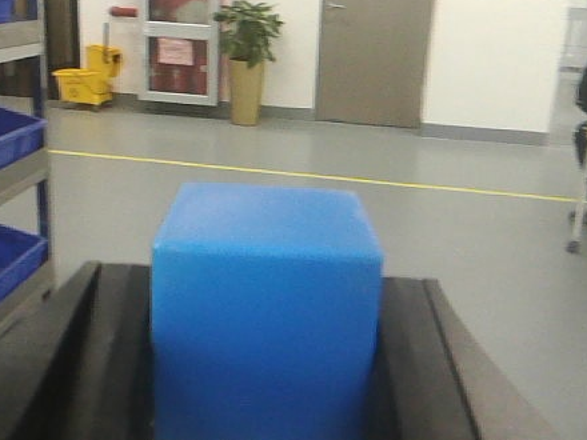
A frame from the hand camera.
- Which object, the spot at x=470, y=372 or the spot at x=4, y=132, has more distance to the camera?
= spot at x=4, y=132
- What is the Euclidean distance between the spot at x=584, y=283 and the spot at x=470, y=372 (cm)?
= 297
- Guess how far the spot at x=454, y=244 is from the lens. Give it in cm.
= 310
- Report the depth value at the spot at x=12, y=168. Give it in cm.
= 189
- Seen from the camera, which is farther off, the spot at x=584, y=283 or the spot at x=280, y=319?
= spot at x=584, y=283
